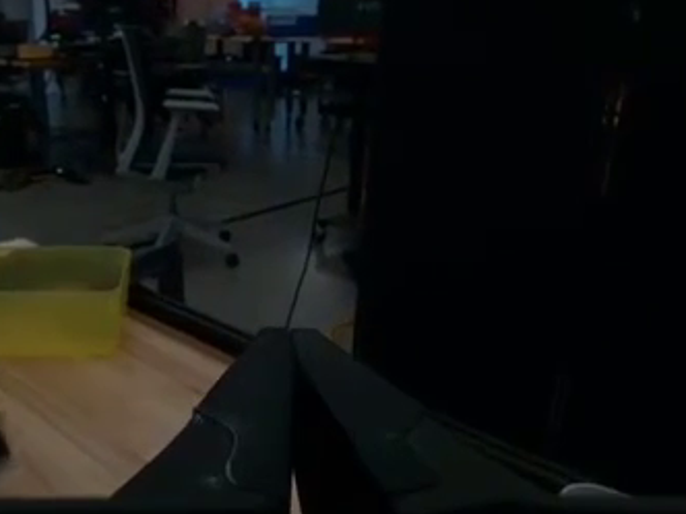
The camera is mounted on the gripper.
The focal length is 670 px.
Is the camera more than 700 cm away from the point at x=193, y=207? Format: JSON Answer: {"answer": false}
What's the z-distance of the point at x=127, y=467 from the camera? Use centimetres. Format: JSON Answer: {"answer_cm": 44.8}
Find the distance between the point at x=34, y=77 and the camera. Use centimetres. Format: JSON Answer: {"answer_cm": 445.0}
The point at x=34, y=391 is how far from the camera? Use centimetres. Format: JSON Answer: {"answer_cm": 52.3}
Let me know the depth of the point at x=153, y=482. Use centimetres. Format: JSON Answer: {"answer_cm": 5.9}
Say how far the point at x=246, y=21 is from the point at x=34, y=391. Use centimetres. Format: JSON Answer: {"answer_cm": 488.7}
Which sits in front relative to the camera, the point at x=246, y=21 or the point at x=40, y=411? Format: JSON Answer: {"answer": "point at x=40, y=411"}
